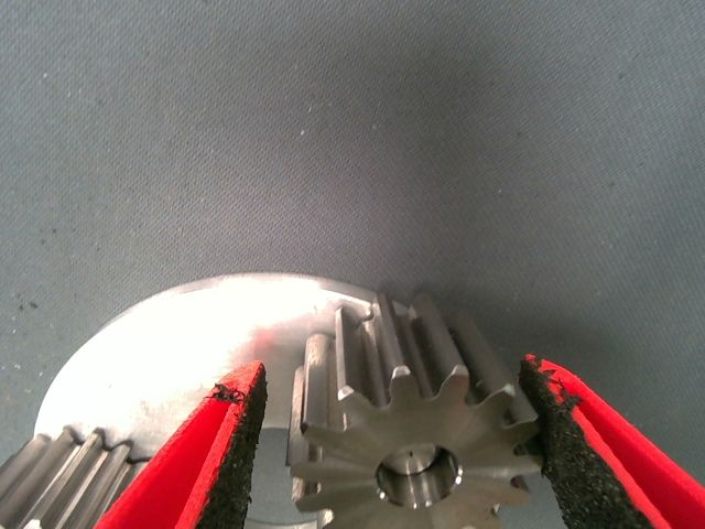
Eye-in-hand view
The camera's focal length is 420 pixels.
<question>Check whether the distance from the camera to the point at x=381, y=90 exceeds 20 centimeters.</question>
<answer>no</answer>
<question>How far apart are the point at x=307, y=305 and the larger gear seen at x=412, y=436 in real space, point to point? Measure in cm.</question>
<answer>4.1 centimeters</answer>
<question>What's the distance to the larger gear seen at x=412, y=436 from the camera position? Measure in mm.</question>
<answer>75 millimeters</answer>
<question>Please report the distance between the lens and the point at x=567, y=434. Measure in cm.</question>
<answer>7.2 centimeters</answer>
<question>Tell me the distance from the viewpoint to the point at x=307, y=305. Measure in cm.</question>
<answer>10.4 centimeters</answer>
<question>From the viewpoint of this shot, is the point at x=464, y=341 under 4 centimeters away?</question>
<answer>no</answer>
